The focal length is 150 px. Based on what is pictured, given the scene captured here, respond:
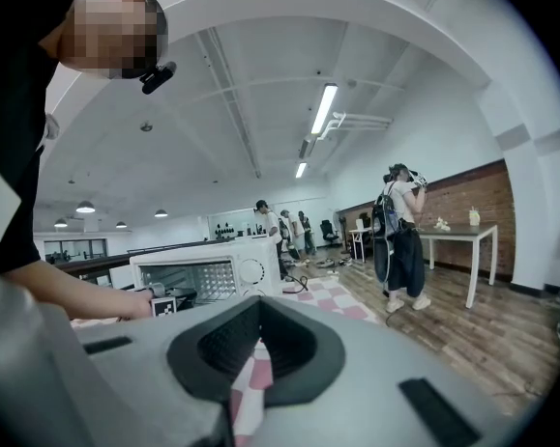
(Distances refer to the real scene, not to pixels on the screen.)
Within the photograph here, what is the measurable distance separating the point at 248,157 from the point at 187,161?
1.90m

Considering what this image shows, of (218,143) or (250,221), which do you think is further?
(250,221)

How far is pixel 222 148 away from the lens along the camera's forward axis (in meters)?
3.60

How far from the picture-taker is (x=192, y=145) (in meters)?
3.10

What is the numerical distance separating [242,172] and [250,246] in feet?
17.75

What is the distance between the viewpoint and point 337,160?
4.65 metres

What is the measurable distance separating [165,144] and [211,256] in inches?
161.93

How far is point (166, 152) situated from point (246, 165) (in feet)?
8.54

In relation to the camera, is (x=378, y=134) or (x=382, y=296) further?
(x=378, y=134)

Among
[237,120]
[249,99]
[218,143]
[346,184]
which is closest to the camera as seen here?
[249,99]

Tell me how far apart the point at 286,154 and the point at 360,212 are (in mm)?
2885

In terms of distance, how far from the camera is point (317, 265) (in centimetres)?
355.8

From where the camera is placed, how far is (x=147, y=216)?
14.168 feet

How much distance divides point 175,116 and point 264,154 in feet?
8.98

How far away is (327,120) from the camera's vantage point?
2445 mm

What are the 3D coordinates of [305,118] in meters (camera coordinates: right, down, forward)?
(0.610, -2.367, 2.891)

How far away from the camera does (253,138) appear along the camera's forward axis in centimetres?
328.9

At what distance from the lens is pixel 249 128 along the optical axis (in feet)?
9.54

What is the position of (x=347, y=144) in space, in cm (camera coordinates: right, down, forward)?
(196.1, -224.5, 374.4)

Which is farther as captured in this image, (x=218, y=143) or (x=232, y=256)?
(x=218, y=143)

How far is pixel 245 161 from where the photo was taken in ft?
15.11

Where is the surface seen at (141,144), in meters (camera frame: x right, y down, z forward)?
(-3.237, -1.946, 2.335)

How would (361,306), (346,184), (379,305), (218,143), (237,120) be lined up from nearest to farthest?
1. (361,306)
2. (379,305)
3. (237,120)
4. (218,143)
5. (346,184)
